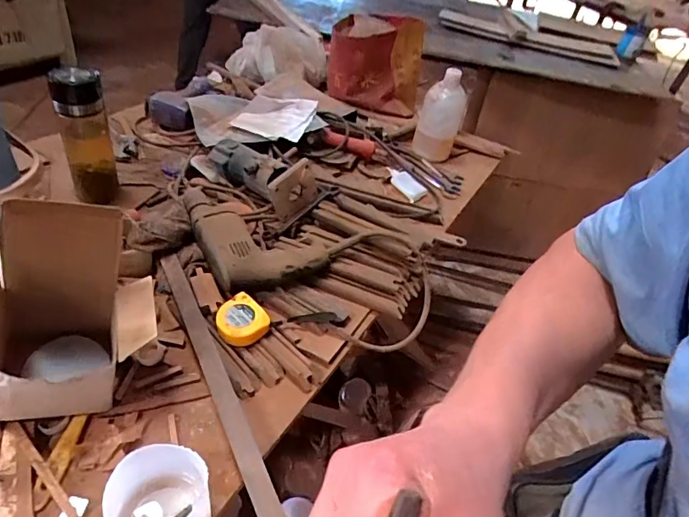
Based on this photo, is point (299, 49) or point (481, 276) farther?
point (481, 276)

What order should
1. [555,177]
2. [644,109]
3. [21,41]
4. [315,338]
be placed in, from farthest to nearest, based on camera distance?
[21,41], [555,177], [644,109], [315,338]

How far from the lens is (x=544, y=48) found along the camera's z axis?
66.14 inches

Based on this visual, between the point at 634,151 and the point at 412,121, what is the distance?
3.373 feet

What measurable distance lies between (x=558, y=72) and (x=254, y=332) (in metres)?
1.533

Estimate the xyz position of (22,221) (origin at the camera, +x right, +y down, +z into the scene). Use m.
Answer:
(-0.320, -0.036, 0.437)

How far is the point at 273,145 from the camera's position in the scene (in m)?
0.920

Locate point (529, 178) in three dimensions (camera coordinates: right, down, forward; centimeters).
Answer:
(68.6, -30.0, 178.0)

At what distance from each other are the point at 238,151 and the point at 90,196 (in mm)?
272

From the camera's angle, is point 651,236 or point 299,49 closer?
point 651,236

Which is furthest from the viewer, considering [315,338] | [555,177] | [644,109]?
[555,177]

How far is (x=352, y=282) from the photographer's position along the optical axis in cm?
74.0

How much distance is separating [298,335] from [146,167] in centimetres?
49.9

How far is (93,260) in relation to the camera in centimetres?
49.9

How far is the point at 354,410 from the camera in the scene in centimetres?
125.7

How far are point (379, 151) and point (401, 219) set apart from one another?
0.245 meters

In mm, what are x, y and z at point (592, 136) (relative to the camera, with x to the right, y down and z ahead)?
(878, -433, 1716)

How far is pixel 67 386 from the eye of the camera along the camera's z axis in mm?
457

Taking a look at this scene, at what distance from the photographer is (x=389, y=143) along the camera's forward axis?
1.122 metres

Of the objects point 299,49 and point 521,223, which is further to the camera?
point 521,223

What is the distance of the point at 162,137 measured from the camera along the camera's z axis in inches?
38.04

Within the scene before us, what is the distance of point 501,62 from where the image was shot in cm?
156.2

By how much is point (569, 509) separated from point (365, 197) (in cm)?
62.5
